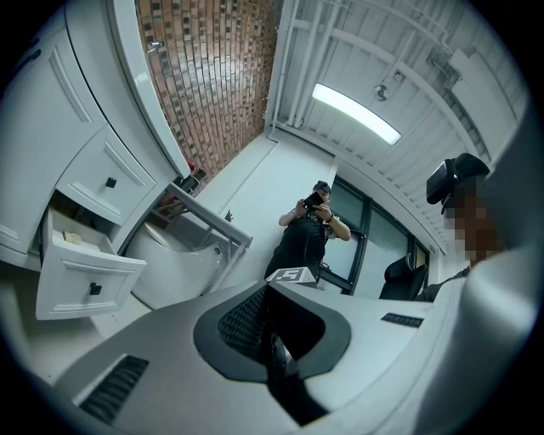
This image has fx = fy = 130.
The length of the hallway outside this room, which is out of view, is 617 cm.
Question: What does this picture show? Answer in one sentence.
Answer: It is a wide-angle view of a room with white drawers, a brick wall and a person holding a camera up to their face, with part of a grey and black device in the foreground.

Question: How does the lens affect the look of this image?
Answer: The fisheye lens bends straight lines and leaves the corners dark.

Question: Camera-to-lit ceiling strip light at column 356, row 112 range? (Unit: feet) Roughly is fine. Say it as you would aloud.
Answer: four feet

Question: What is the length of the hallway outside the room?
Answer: 617 cm

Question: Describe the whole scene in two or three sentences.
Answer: A fisheye camera looks across a room with white drawers on the left, one of them pulled open, and a brick wall above. A person in dark clothes stands near some windows holding up a camera, and another person with a pixelated face and dark headgear is at the right. A smooth grey device with a black opening fills the foreground.

